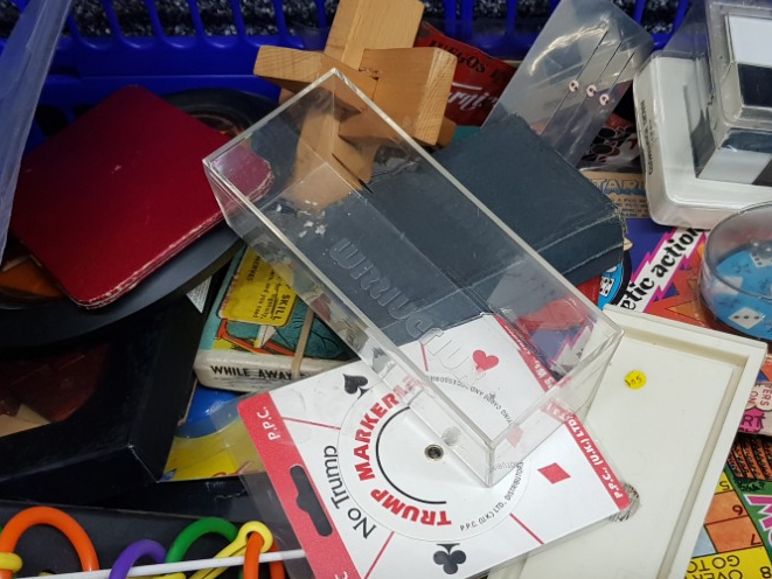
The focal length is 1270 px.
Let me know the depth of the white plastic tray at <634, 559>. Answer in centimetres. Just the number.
43.2
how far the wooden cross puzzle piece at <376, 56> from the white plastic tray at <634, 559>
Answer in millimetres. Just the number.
216
